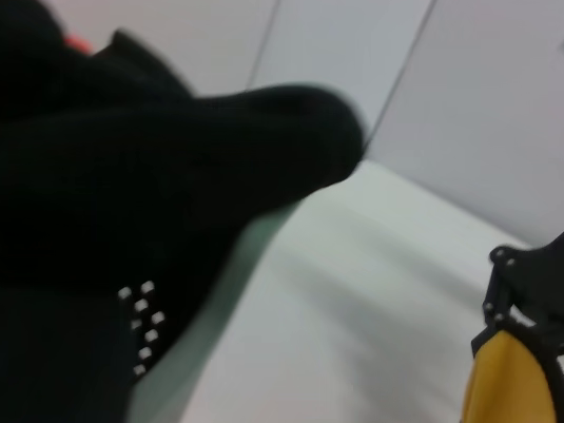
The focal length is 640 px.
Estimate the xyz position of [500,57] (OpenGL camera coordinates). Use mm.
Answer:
(276, 195, -831)

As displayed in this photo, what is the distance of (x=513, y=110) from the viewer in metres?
0.841

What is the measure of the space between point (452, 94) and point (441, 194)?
0.139m

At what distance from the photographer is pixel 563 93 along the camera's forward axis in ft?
2.672

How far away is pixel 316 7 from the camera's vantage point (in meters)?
0.733

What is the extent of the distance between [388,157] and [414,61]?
13.5 centimetres

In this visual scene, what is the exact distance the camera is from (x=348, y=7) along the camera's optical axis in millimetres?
756

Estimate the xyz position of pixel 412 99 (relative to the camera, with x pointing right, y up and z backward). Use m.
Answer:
(0.178, 0.152, -0.885)

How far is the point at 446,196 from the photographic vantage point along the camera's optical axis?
90.5cm

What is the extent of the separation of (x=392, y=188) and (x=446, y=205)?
0.081m

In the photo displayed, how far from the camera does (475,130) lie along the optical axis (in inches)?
34.07

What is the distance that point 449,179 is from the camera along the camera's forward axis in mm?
896

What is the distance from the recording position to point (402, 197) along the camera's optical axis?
0.856 metres

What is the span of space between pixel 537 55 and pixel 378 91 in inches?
7.72

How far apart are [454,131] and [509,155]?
0.077 m

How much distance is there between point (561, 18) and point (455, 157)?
209 millimetres

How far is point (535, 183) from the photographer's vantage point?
85.5cm

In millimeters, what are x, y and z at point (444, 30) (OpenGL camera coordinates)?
(209, 234, -845)
